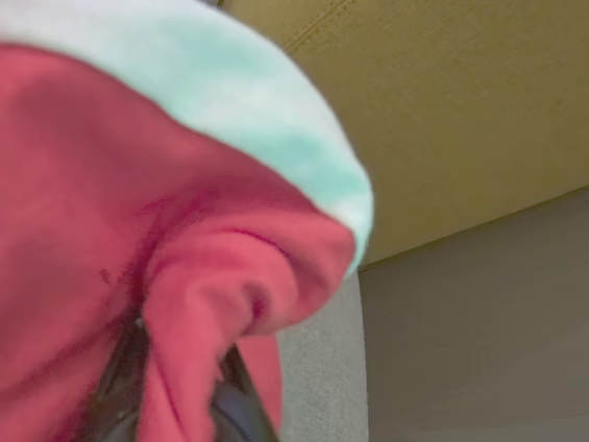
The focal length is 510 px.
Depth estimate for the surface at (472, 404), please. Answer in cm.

about 51.2 cm

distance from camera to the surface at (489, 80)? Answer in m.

about 0.389 m

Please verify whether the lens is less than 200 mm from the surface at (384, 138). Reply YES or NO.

NO

